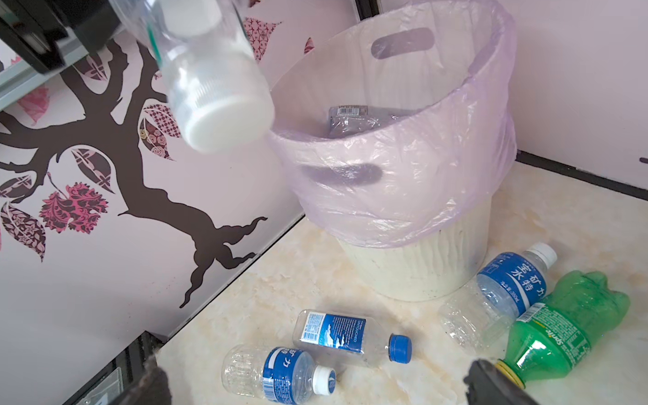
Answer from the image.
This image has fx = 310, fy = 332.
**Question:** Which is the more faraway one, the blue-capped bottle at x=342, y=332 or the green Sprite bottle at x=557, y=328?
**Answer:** blue-capped bottle

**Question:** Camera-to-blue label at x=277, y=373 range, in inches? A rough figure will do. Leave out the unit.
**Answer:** 16

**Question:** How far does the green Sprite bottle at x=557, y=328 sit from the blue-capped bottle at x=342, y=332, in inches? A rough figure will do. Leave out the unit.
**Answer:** 9

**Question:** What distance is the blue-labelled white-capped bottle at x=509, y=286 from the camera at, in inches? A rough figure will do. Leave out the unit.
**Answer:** 14

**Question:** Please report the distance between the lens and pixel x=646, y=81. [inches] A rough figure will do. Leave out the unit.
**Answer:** 16

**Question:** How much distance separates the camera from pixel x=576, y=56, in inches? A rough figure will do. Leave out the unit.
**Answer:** 17

